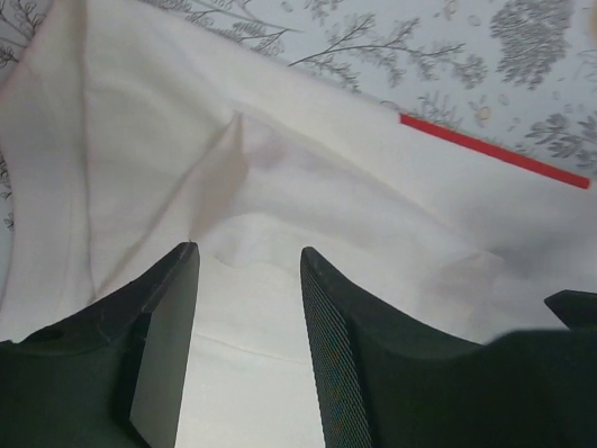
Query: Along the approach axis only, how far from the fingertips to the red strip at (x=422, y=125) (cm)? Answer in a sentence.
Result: The forward offset of the red strip at (x=422, y=125) from the gripper's fingertips along the tool axis is 10.4 centimeters.
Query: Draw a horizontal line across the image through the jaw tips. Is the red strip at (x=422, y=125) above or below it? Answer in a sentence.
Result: In the image, the red strip at (x=422, y=125) is above the jaw tips.
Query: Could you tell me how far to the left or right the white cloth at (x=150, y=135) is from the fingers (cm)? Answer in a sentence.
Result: The off-center distance of the white cloth at (x=150, y=135) from the gripper centerline is 4.4 centimeters left.
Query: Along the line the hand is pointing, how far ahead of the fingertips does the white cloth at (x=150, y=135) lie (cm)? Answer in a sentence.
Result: The forward distance from the fingertips along the gripper's axis to the white cloth at (x=150, y=135) is 6.9 centimeters.
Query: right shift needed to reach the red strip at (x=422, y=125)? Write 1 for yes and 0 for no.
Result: 1
